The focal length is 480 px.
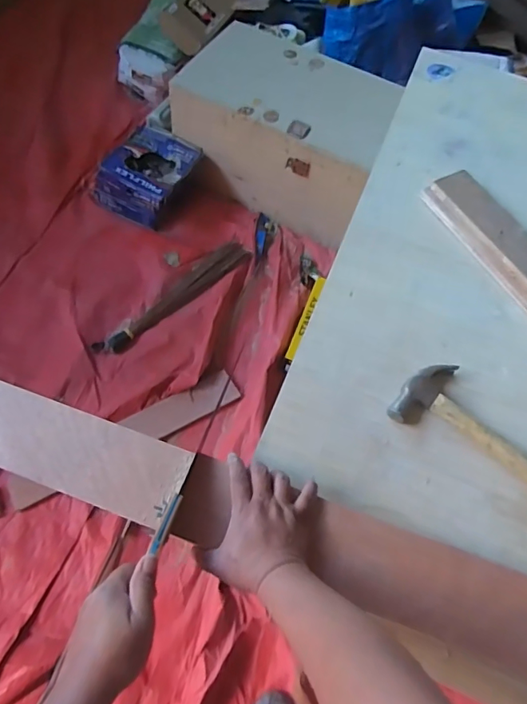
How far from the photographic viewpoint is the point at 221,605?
4.157 feet

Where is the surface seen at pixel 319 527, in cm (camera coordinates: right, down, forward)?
(6.6, 20.9, 59.7)

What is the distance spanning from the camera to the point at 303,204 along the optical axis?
1.656 m

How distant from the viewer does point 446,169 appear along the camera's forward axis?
936 mm

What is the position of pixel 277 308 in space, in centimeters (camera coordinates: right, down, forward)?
(4.3, -15.7, 163.4)

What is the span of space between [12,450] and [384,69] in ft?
6.343

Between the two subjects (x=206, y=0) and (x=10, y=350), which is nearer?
(x=10, y=350)

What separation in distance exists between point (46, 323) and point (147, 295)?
0.338 meters

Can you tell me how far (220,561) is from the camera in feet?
1.808

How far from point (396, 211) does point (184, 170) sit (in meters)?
1.022

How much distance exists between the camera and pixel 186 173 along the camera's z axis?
1.661m

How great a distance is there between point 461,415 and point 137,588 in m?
0.478

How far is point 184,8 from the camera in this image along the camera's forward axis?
182.6cm

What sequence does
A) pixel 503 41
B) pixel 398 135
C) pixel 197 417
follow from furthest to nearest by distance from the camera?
pixel 503 41, pixel 197 417, pixel 398 135

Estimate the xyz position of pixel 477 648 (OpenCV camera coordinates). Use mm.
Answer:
(244, 338, 589)

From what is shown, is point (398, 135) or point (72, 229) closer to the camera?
point (398, 135)

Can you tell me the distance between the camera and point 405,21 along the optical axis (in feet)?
5.804

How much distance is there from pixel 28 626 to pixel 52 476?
836 millimetres

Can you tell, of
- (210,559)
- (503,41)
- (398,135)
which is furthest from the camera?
(503,41)

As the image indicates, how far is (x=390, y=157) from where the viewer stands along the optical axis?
3.091ft

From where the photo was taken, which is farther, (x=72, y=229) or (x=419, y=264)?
(x=72, y=229)

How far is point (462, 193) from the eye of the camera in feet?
2.797

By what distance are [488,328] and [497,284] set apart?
0.087m
